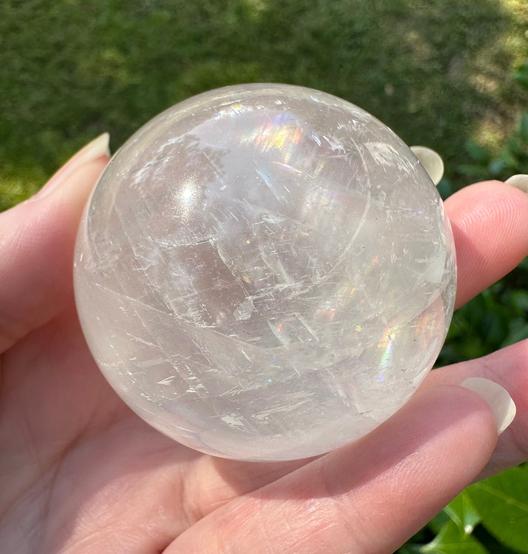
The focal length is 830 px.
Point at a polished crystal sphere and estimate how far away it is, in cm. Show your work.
Position in the image: (266, 272)
Endpoints: (78, 264), (454, 281)
Apparent size = sqrt((454 - 78)**2 + (281 - 264)**2) = 376 px
Real size ~ 5.7 cm
Depth = focal length * real size / apparent size = 830 * 5.7 / 376 = 12.6 cm
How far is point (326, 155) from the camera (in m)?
0.126
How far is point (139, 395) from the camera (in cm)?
13.0
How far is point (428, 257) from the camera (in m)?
0.127
